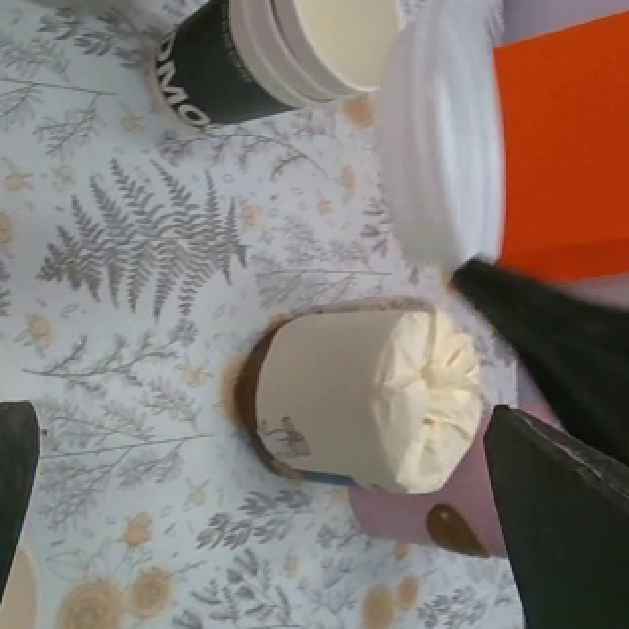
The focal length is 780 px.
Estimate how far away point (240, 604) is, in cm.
51.0
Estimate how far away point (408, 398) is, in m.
0.443
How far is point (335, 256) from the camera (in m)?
0.601
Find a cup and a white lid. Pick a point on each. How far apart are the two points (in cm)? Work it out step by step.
Cup: pixel (335, 2), depth ≈ 40.7 cm
White lid: pixel (440, 127), depth ≈ 20.9 cm
Difference across the image ≈ 11.9 cm
Depth difference = 40.7 - 20.9 = 19.8 cm
Total distance = √(difference across the image² + depth difference²) = √(11.9² + 19.8²) = 23.1 cm
